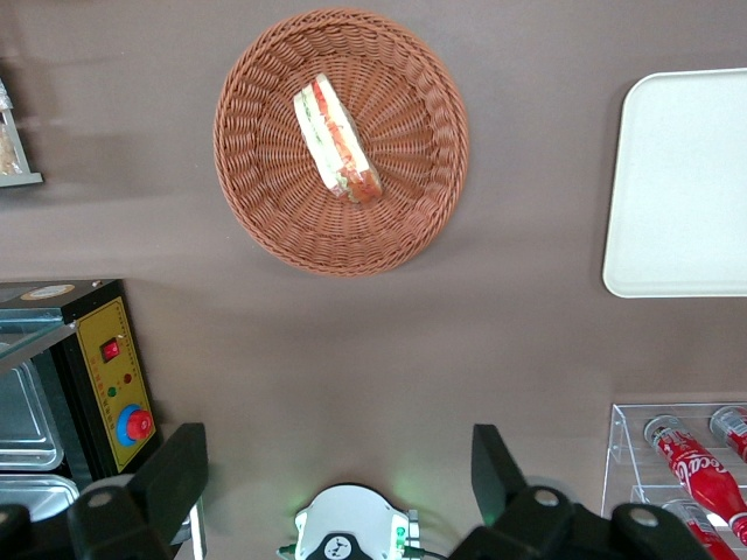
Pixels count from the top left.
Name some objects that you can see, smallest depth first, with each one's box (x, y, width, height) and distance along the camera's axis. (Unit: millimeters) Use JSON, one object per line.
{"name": "wrapped sandwich", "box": [294, 74, 89, 129], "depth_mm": 503}
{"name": "red soda bottle", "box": [644, 415, 103, 130], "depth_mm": 525}
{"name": "round wicker basket", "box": [214, 9, 254, 267], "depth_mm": 535}
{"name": "white tray", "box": [603, 69, 144, 229], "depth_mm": 550}
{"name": "clear plastic container", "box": [0, 362, 63, 109], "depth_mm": 624}
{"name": "clear plastic container", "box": [0, 475, 79, 47], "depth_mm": 651}
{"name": "clear plastic bin", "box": [602, 402, 145, 158], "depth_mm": 667}

